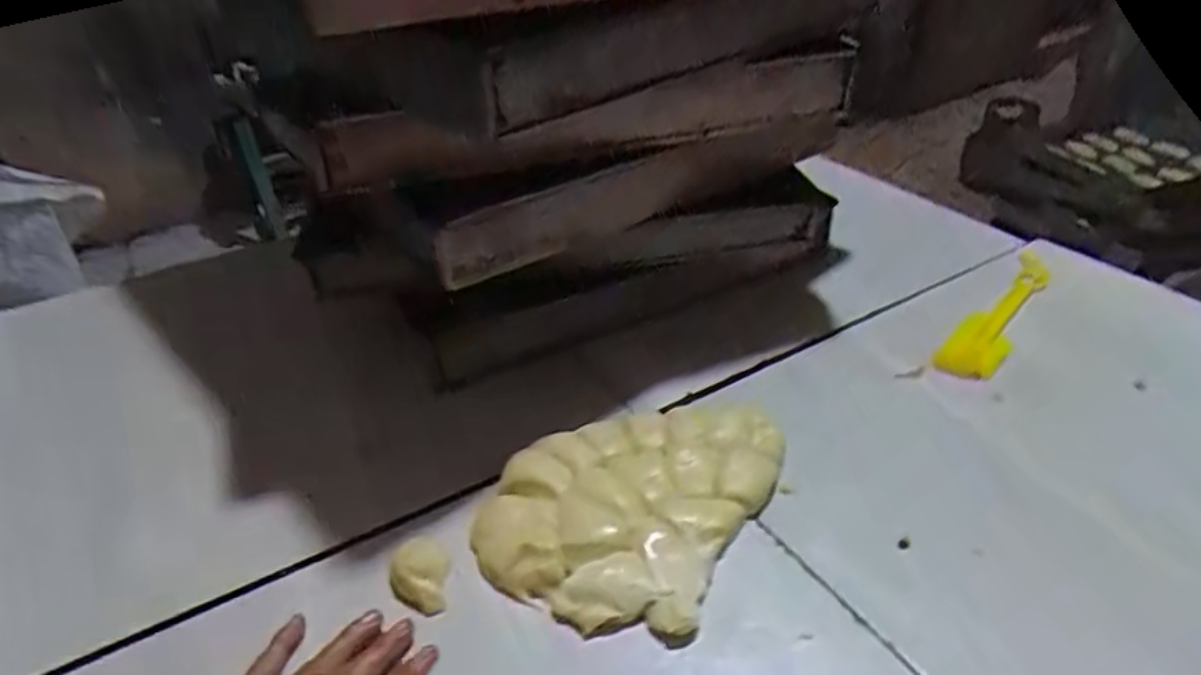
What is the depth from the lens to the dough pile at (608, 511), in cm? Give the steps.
Edges: (474, 514), (759, 512)
Physical span across the line of sight ≈ 20.2 cm
Apparent span = sqrt((759 - 474)^2 + (514 - 512)^2) = 285 px
Focal length ≈ 770 px
Distance = focal length * physical span / apparent span = 770 * 20.2 / 285 = 54.6 cm
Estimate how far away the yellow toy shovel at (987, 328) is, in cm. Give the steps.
Edges: (1043, 261), (947, 373)
Physical span across the line of sight ≈ 13.9 cm
Apparent span = sqrt((1043 - 947)^2 + (373 - 261)^2) = 148 px
Distance = focal length * physical span / apparent span = 770 * 13.9 / 148 = 72.3 cm
